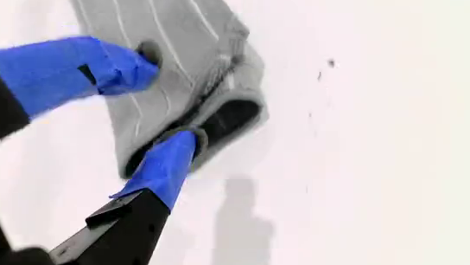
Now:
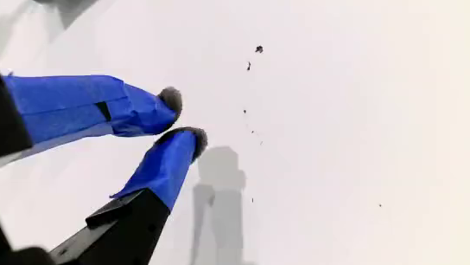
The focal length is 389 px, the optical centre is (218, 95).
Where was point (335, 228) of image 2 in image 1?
[375, 227]
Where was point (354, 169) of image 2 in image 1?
[399, 189]
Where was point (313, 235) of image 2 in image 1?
[356, 227]
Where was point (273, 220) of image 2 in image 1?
[326, 209]
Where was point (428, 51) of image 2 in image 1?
out of view
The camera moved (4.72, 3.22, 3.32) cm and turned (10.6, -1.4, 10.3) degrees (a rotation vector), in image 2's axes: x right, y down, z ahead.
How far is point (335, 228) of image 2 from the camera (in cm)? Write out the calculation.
In image 1: (375, 227)
Lens distortion: small
With the camera's turn undone = (375, 227) rotated by (-10.6, 1.4, -10.3) degrees = (429, 280)
Disparity in x = 429 - 335 = 94 px
Pixels from centre = 429 - 218 = 211 px
Depth = (focal length * move right - pixels from centre * move ahead) / disparity = (389 * 4.72 - 211 * 3.32) / 94 = (1836.08 - 700.52) / 94 = 1135.56 / 94 = 12.1 cm
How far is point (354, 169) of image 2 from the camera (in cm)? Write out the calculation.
In image 1: (399, 189)
Lens distortion: small
With the camera's turn undone = (399, 189) rotated by (-10.6, 1.4, -10.3) degrees = (443, 233)
Disparity in x = 443 - 354 = 89 px
Pixels from centre = 443 - 218 = 225 px
Depth = (focal length * move right - pixels from centre * move ahead) / disparity = (389 * 4.72 - 225 * 3.32) / 89 = (1836.08 - 747) / 89 = 1089.08 / 89 = 12.2 cm
